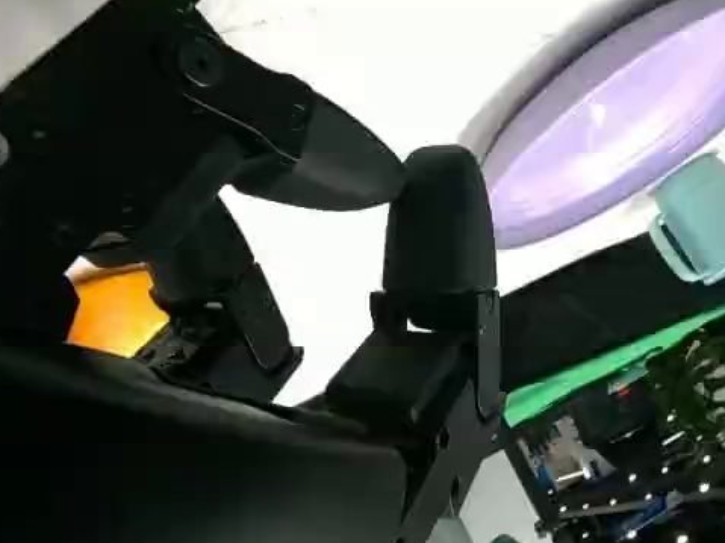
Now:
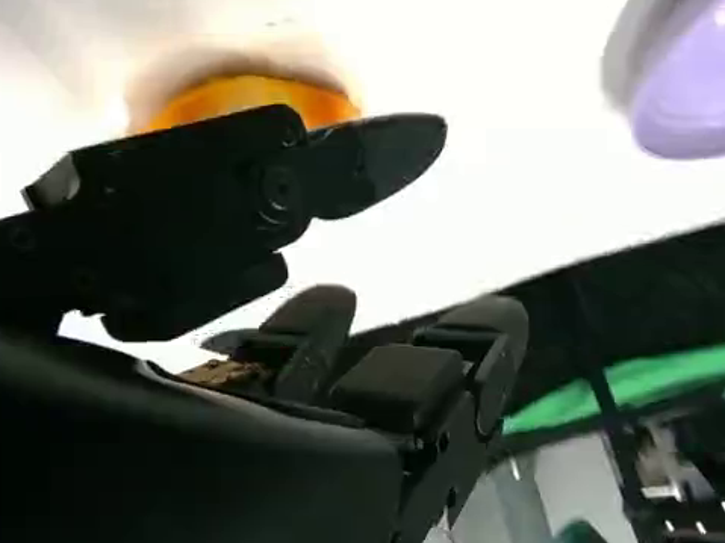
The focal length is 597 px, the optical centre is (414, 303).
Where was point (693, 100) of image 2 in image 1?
[524, 201]
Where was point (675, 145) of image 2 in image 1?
[516, 239]
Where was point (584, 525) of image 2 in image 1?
[507, 539]
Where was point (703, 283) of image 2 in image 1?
[568, 305]
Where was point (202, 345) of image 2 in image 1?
hidden
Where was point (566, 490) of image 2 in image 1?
[485, 508]
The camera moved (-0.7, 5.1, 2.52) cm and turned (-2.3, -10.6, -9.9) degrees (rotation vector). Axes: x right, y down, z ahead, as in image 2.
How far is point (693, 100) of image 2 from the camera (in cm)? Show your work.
Match in image 1: (524, 201)
Lens distortion: small
Corrected for the turn = (524, 201) rotated by (2.3, 10.6, 9.9) degrees = (664, 201)
Shift in y = 201 - 100 = 101 px
Pixels from centre = 201 - 303 = -102 px
Depth = (focal length × move down - pixels from centre × move ahead) / shift = (597 × 5.1 - (-102) × 2.52) / 101 = (3044.7 - (-257.04)) / 101 = 3301.74 / 101 = 32.7 cm
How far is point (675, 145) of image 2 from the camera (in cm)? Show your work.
Match in image 1: (516, 239)
Lens distortion: small
Corrected for the turn = (516, 239) rotated by (2.3, 10.6, 9.9) degrees = (647, 240)
Shift in y = 240 - 145 = 95 px
Pixels from centre = 240 - 303 = -63 px
Depth = (focal length × move down - pixels from centre × move ahead) / shift = (597 × 5.1 - (-63) × 2.52) / 95 = (3044.7 - (-158.76)) / 95 = 3203.46 / 95 = 33.7 cm
